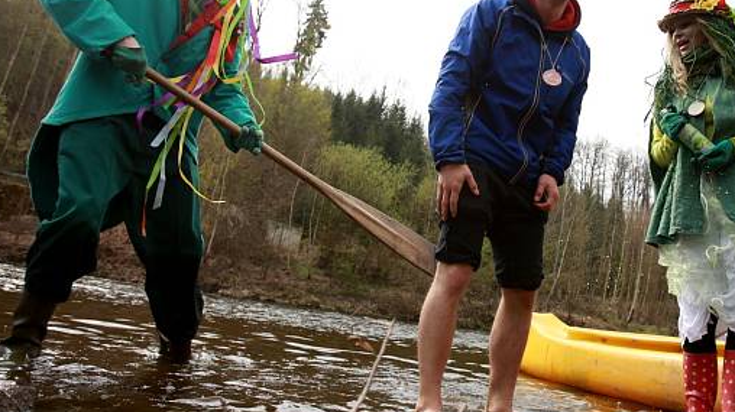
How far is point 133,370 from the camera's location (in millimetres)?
2354

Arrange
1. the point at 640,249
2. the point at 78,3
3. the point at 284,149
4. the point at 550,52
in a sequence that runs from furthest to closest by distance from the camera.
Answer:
1. the point at 640,249
2. the point at 284,149
3. the point at 550,52
4. the point at 78,3

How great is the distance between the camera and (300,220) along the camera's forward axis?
30508mm

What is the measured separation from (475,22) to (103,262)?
596 inches

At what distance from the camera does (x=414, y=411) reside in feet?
7.68

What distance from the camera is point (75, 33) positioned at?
2235 millimetres

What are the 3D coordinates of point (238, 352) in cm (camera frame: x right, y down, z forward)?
(-72, 81, 349)

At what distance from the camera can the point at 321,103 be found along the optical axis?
96.9ft

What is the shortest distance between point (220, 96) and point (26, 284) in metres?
1.21

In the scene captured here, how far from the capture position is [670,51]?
10.1 feet

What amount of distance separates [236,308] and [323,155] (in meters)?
18.4

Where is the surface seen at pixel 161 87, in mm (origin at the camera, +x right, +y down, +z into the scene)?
(-829, -477, 2526)

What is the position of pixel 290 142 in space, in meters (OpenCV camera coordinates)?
(-3.05, -2.51, 24.71)

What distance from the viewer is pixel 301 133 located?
25280 mm

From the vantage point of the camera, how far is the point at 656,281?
34.9 m

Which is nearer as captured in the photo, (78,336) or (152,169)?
(152,169)

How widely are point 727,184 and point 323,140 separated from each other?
25280 mm

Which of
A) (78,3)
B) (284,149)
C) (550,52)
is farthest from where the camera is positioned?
(284,149)

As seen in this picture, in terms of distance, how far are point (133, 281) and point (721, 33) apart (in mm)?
12788

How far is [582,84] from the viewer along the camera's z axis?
2810mm

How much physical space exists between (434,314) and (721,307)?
1206 millimetres

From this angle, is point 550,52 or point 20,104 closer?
point 550,52

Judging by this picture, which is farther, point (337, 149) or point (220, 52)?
point (337, 149)
